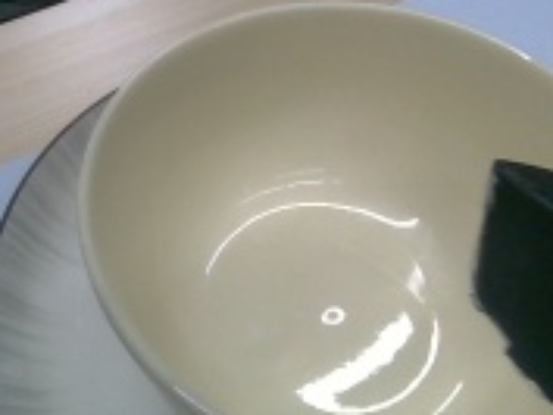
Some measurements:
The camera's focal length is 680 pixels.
**Question:** depth of the surface at [82, 104] relative to the surface at [117, 191], how much more
Tell me briefly.
**Answer:** The gap is 12.6 cm.

**Question:** If you stretched a string from the surface at [154, 160] straight to the saucer @ [64, 404], how long would it be? Tell me briefly.
**Answer:** Roughly 6.7 cm in a straight line.

**Question:** camera to the saucer @ [64, 404] distance pls
Tell me briefly.
**Answer:** The saucer @ [64, 404] sits about 17.1 cm away.

**Question:** The surface at [14, 126]: less than 60 cm from camera?
**Answer:** Yes.

**Question:** Estimate how far the surface at [117, 191] lies from the surface at [160, 404] in the physical scene. Tell me briefly.
**Answer:** They're about 6.2 cm apart.

**Question:** Judging by depth only, is the surface at [376, 360] nearer to the viewer than the surface at [154, 160]?
**Answer:** No.

**Question:** What distance separates the surface at [160, 404] from the camera? Tell me briefly.
**Answer:** 18.2 cm from the camera.

**Question:** From the camera, how far is the surface at [182, 145]? Tell me briefly.
**Answer:** 17.7 cm from the camera.

